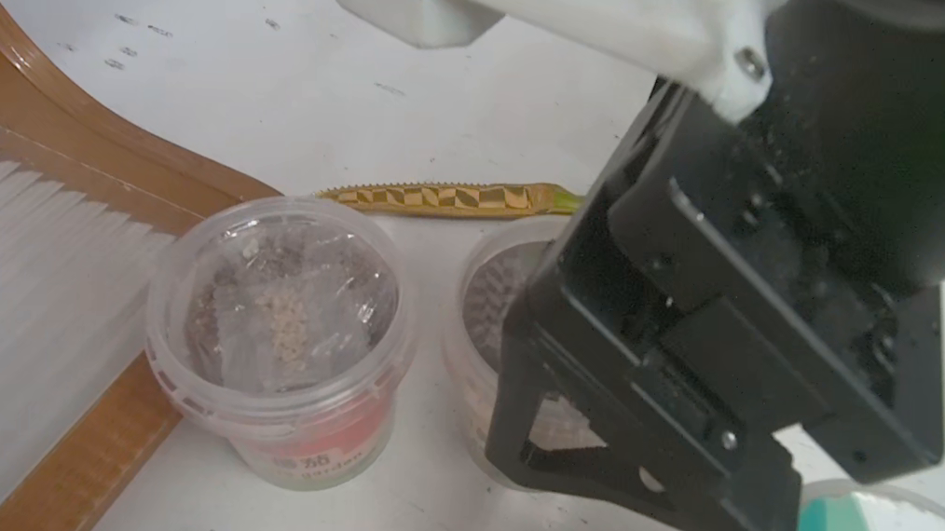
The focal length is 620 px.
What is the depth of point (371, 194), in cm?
27.6
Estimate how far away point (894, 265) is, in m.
0.11
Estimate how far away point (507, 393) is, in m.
0.14
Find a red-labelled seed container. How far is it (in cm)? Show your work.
Position in the image: (280, 299)
Endpoints: (149, 298), (404, 373)
Apparent size = sqrt((404 - 149)^2 + (373 - 298)^2) = 266 px
True size: about 6.7 cm
Distance = focal length * true size / apparent size = 620 * 6.7 / 266 = 15.6 cm
